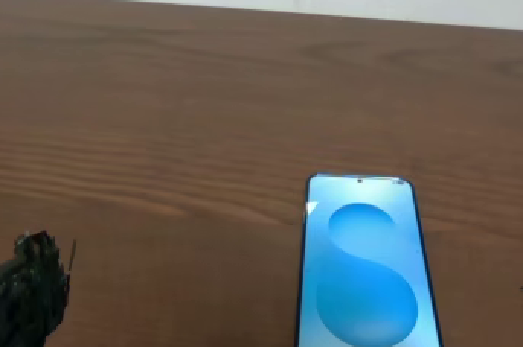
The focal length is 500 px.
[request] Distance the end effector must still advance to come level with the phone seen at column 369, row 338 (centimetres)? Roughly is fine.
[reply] Approx. 10 cm.
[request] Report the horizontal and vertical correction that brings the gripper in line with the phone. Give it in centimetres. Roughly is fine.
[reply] Right 4 cm / down 14 cm.
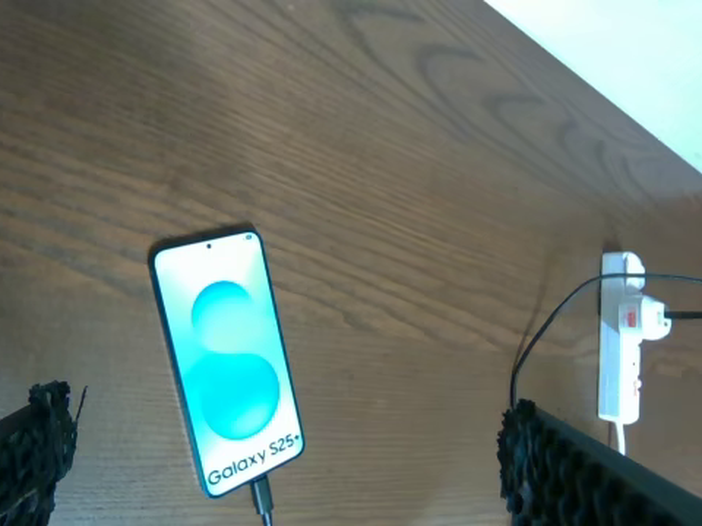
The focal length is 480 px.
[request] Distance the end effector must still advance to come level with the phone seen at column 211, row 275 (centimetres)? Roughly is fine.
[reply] Approx. 19 cm.
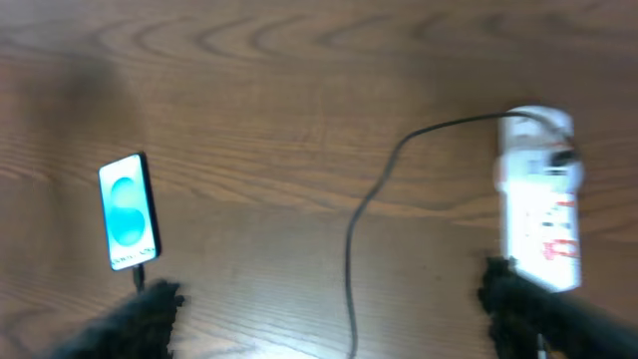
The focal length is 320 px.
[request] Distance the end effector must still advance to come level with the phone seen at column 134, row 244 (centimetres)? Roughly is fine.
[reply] Approx. 29 cm.
